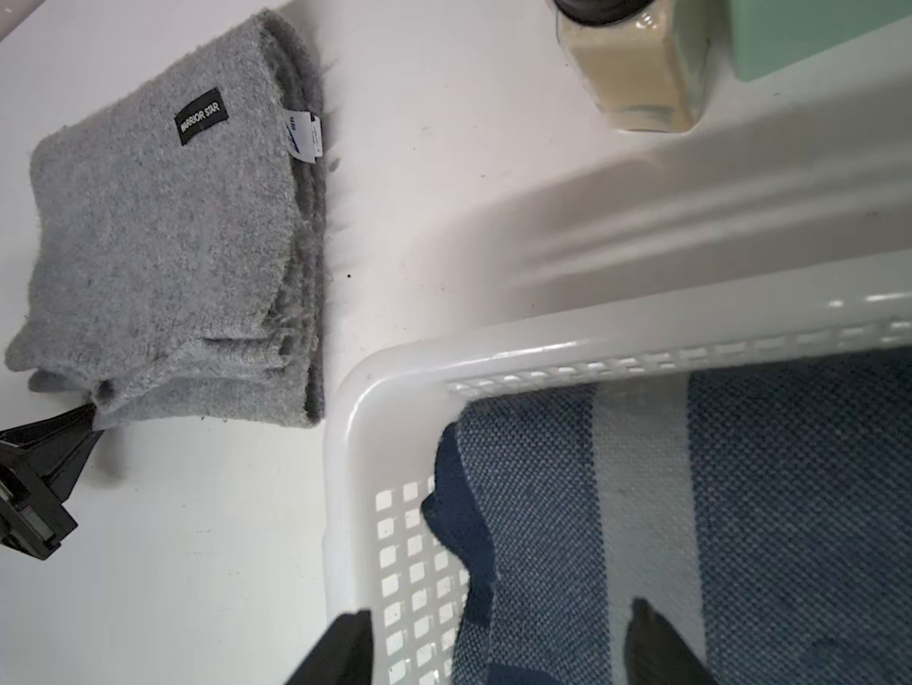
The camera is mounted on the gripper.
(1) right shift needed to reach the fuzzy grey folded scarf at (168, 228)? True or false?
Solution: false
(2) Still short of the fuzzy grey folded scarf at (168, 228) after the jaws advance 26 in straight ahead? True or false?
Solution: false
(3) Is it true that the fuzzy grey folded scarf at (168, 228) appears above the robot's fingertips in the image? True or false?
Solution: true
